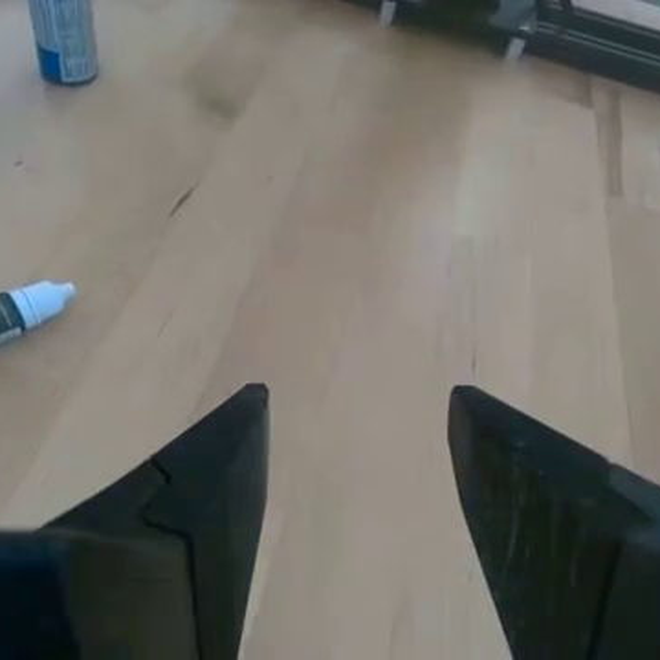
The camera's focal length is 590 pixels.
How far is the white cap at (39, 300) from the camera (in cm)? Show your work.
True size ≈ 2.4 cm
Edge pixels: (18, 311), (70, 284)
Size in pixels = sqrt((70 - 18)^2 + (311 - 284)^2) = 59 px
Distance = focal length * true size / size in pixels = 590 * 2.4 / 59 = 24.0 cm
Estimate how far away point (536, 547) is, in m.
0.08
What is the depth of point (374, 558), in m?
0.21
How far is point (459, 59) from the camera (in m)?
0.45
